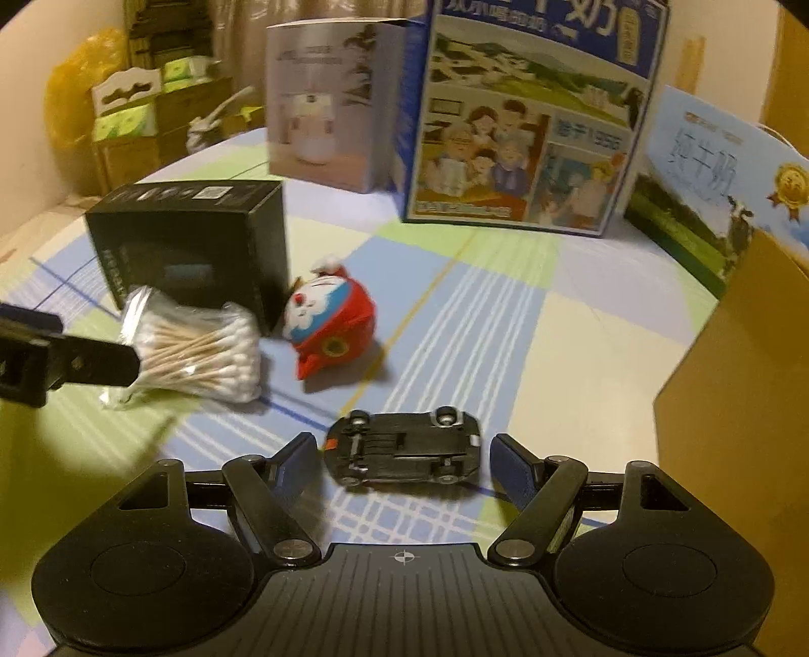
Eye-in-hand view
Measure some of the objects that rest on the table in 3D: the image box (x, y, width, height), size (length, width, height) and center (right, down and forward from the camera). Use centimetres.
- black toy car: [324, 406, 157, 81]; [5.7, 2.2, 3.8]; [-0.2, 4.9, 14.3] cm
- red figurine toy: [283, 258, 93, 122]; [5.8, 4.0, 4.5]; [-4.3, -0.6, 19.2] cm

